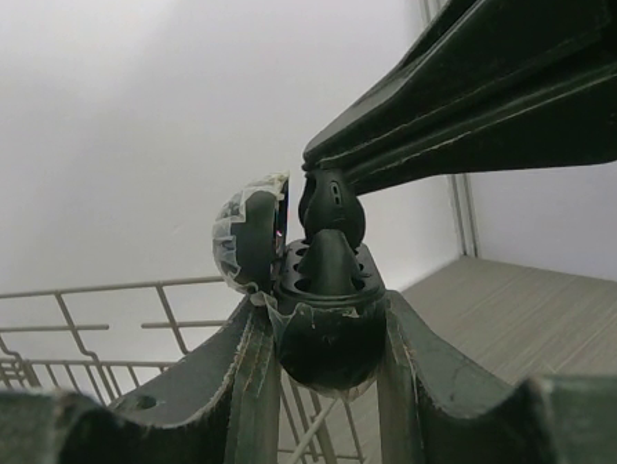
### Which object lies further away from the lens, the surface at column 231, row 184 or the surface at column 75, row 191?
the surface at column 231, row 184

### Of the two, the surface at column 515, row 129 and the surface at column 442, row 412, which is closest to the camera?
the surface at column 442, row 412

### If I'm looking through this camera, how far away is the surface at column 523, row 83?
approx. 0.124 m

